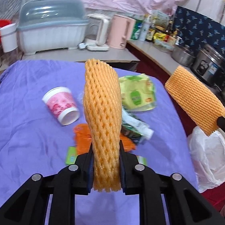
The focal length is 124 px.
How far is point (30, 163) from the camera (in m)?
0.211
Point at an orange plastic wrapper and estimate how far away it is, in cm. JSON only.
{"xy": [84, 136], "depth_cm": 22.5}
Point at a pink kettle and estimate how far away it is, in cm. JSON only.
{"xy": [122, 31], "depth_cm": 68.8}
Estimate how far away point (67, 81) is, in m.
0.398
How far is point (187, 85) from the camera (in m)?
0.181
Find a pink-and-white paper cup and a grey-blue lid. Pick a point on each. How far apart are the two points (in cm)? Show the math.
Pink-and-white paper cup: at (62, 106), depth ≈ 26.9 cm
Grey-blue lid: at (51, 13), depth ≈ 43.8 cm
Difference across the image ≈ 52.7 cm
Depth difference = 43.8 - 26.9 = 16.9 cm
Total distance = sqrt(difference across the image^2 + depth difference^2) = sqrt(52.7^2 + 16.9^2) = 55.3 cm
